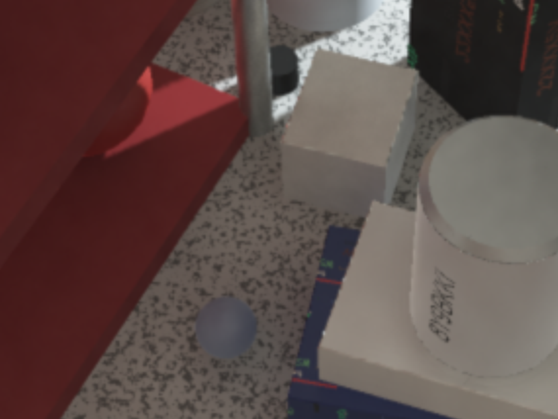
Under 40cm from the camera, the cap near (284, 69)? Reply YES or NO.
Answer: NO
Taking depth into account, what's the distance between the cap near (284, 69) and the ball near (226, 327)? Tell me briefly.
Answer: About 17.4cm.
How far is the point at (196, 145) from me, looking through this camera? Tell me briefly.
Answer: Around 86.9cm.
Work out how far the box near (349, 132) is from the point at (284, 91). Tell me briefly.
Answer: Roughly 9.0cm in a straight line.
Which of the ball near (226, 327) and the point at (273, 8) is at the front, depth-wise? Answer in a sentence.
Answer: The ball near (226, 327) is nearer.
